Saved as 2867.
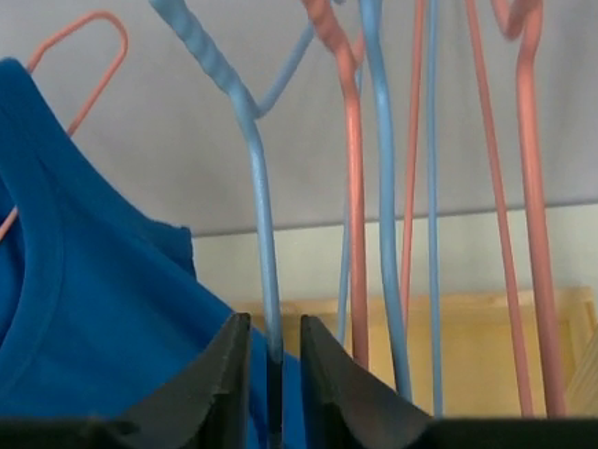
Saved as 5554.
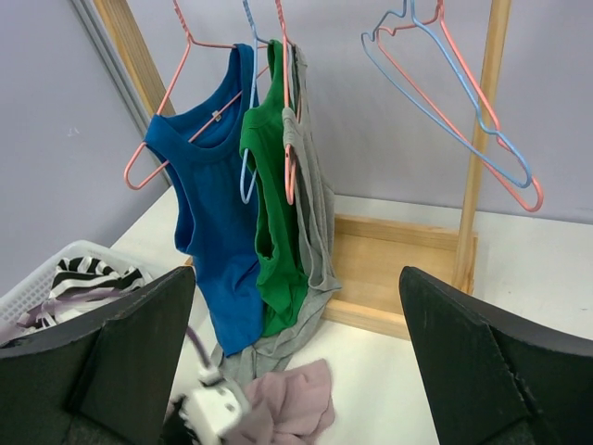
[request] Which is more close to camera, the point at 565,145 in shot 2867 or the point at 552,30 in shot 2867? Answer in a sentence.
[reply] Of the point at 565,145 in shot 2867 and the point at 552,30 in shot 2867, the one in front from the camera's view is the point at 552,30 in shot 2867.
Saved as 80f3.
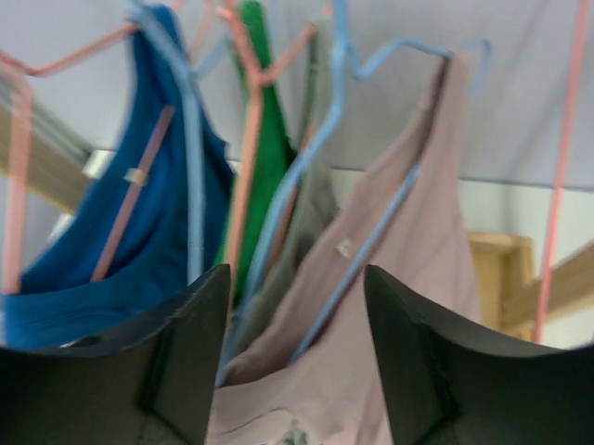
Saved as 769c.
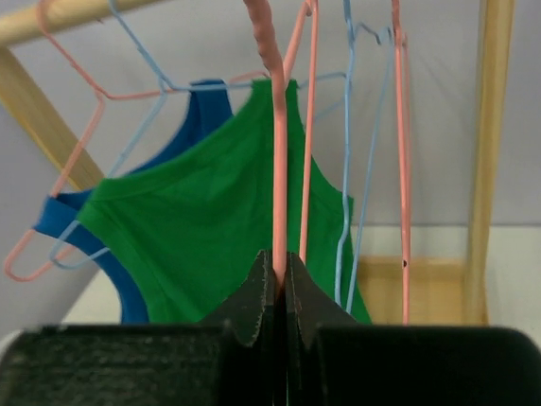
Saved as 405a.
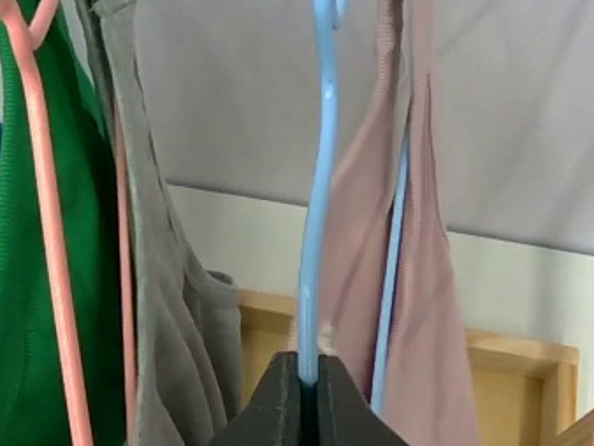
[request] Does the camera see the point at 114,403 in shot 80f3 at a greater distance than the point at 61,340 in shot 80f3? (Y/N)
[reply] N.
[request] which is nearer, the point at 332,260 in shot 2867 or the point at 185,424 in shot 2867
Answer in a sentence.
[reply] Comparing the point at 332,260 in shot 2867 and the point at 185,424 in shot 2867, the smaller distance from the camera belongs to the point at 185,424 in shot 2867.
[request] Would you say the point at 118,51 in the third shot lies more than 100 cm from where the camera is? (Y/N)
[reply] N.
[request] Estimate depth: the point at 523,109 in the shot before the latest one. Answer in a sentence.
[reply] The point at 523,109 in the shot before the latest one sits 53.2 cm from the camera.
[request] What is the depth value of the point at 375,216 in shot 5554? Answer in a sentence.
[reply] In camera coordinates, the point at 375,216 in shot 5554 has a depth of 86.9 cm.
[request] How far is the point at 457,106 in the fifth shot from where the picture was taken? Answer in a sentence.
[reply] The depth of the point at 457,106 in the fifth shot is 53.0 cm.
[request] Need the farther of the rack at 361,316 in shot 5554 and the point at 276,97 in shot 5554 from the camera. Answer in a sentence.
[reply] Of the rack at 361,316 in shot 5554 and the point at 276,97 in shot 5554, the more distant from the viewpoint is the rack at 361,316 in shot 5554.
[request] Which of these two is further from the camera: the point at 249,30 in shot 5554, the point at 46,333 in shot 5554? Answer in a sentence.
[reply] Out of the point at 249,30 in shot 5554 and the point at 46,333 in shot 5554, the one further from the camera is the point at 249,30 in shot 5554.
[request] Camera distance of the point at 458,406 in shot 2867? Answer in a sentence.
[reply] Seen from the camera, the point at 458,406 in shot 2867 lies at a depth of 52.6 cm.
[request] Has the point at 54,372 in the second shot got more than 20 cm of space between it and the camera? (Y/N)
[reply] N.
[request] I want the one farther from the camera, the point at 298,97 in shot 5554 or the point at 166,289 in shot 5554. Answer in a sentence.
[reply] Of the point at 298,97 in shot 5554 and the point at 166,289 in shot 5554, the one farther from the camera is the point at 298,97 in shot 5554.
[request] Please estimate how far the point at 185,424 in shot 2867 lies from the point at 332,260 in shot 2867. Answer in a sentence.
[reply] The direct distance between the point at 185,424 in shot 2867 and the point at 332,260 in shot 2867 works out to 59.1 cm.
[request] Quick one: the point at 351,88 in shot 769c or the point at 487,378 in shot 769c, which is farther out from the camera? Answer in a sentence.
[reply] Of the pair the point at 487,378 in shot 769c and the point at 351,88 in shot 769c, the one farther out is the point at 351,88 in shot 769c.
